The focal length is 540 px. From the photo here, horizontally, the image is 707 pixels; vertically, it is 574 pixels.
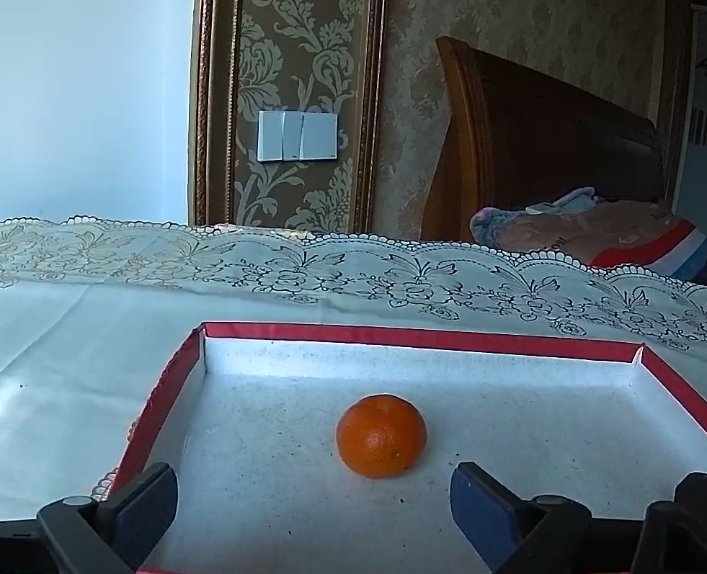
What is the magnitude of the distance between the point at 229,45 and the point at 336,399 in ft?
2.29

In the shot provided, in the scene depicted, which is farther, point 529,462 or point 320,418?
point 320,418

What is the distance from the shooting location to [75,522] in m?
0.08

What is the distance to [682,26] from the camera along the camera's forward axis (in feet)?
8.24

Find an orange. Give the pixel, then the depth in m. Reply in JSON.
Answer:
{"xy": [380, 436], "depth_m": 0.241}

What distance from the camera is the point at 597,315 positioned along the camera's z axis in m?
0.50

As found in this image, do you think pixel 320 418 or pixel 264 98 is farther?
pixel 264 98

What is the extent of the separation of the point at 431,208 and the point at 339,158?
35.2 centimetres

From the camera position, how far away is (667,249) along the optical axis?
1.45 meters

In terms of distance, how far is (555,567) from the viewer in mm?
72

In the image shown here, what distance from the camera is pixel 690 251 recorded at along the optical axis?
1.58m

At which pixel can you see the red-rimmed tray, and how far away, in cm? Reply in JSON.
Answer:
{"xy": [415, 335], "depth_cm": 34.3}

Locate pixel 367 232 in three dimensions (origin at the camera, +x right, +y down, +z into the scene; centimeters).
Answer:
(3.3, -12.5, 122.9)

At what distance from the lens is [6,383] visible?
287 millimetres

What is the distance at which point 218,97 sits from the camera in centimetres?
81.8

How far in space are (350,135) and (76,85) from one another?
535 millimetres

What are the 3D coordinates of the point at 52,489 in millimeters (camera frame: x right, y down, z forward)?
(-141, 93, 212)

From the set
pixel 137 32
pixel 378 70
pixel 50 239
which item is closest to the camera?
pixel 50 239

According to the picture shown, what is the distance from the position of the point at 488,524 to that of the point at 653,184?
2699 millimetres
